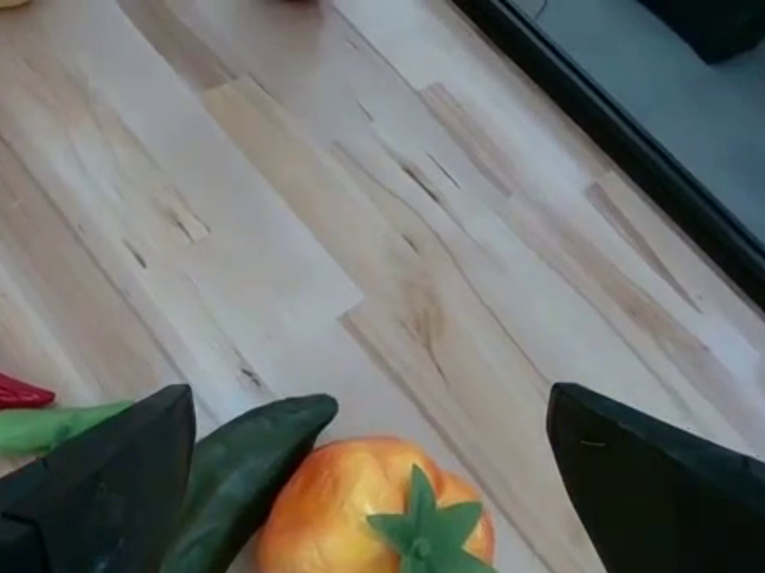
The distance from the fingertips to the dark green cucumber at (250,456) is 11.4 cm.
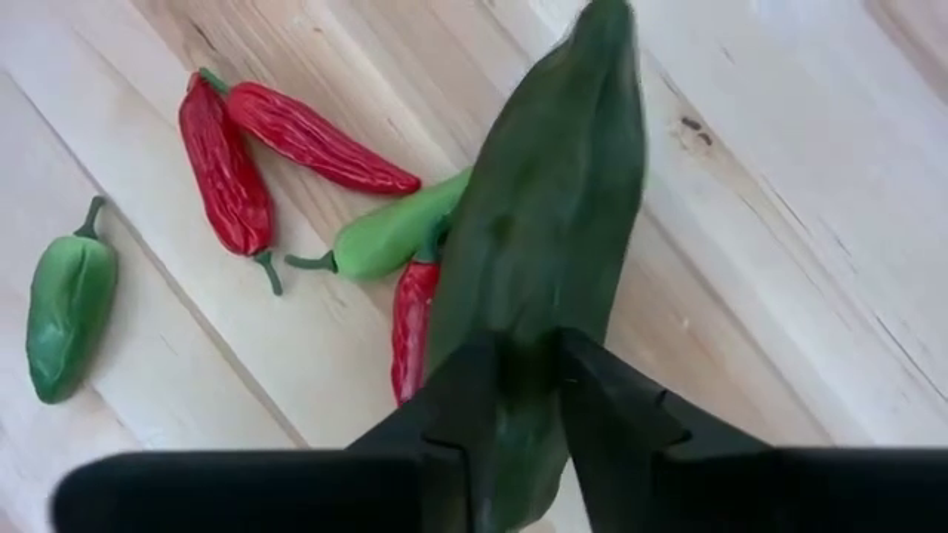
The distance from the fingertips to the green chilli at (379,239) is 4.9 cm.
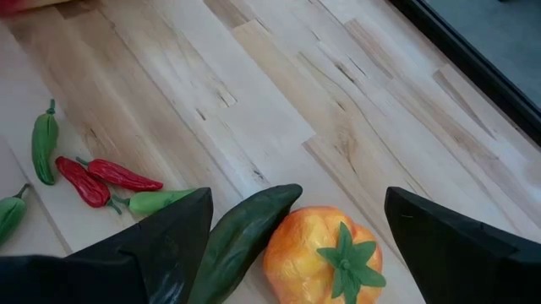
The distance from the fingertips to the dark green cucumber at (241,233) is 10.3 cm.
